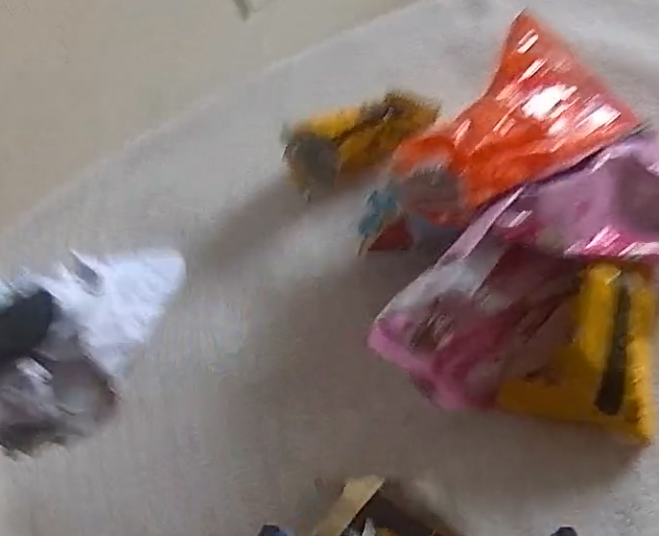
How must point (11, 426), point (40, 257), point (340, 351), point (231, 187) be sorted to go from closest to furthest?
point (11, 426) → point (340, 351) → point (231, 187) → point (40, 257)

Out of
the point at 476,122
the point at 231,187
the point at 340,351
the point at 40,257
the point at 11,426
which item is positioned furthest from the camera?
the point at 40,257

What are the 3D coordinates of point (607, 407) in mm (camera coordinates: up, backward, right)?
(-42, -168, 87)

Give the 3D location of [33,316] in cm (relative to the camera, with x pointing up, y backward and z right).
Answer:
(-1.0, -15.8, -8.7)

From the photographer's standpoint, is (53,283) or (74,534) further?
(74,534)

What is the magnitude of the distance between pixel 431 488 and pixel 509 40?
0.195 metres

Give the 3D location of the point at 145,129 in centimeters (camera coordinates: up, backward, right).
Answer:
(19.2, -75.3, -24.7)

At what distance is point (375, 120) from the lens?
275 millimetres

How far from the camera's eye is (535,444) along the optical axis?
18.9 cm

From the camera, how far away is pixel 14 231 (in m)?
0.396

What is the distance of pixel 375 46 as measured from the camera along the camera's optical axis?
1.192 feet

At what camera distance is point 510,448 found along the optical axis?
19.2 cm

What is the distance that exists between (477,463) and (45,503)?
0.674 feet

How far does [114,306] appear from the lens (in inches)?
7.04

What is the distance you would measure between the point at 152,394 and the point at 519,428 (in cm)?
16.3

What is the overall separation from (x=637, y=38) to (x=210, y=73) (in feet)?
2.022

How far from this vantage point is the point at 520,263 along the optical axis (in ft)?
0.594

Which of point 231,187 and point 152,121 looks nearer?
point 231,187

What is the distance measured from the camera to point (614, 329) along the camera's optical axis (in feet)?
0.554

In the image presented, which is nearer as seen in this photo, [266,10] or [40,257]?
[40,257]

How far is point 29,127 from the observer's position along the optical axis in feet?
2.060

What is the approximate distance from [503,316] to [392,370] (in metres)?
0.055
